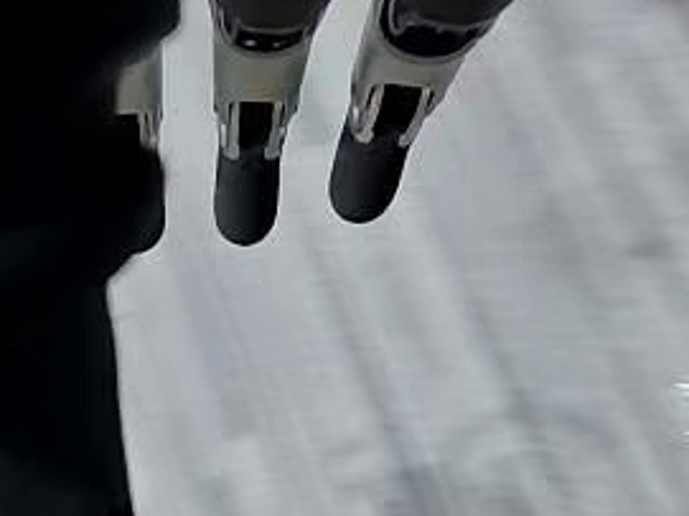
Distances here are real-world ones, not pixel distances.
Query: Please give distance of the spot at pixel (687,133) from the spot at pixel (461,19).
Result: Approx. 504 mm.
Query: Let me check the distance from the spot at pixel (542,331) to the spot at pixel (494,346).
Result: Approx. 35 mm.
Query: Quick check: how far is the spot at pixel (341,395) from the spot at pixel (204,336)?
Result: Approx. 150 mm.
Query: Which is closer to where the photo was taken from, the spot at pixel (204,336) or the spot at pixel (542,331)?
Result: The spot at pixel (542,331).
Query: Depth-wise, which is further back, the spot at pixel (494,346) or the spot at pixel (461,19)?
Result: The spot at pixel (494,346).
